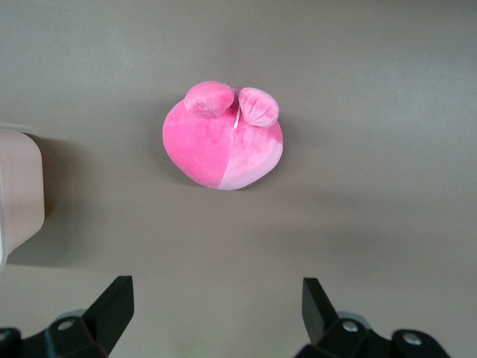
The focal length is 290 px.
[request] Is the tub @ [19, 194] on the gripper's right or left side?
[reply] Left.
[request] quick one: wrist camera frame, up or down for the fingers to point at the toy @ [224, 145]
[reply] Up.
[request] How much reach is still needed along the approach axis to get level with the toy @ [224, 145]?
[reply] 22.2 cm.
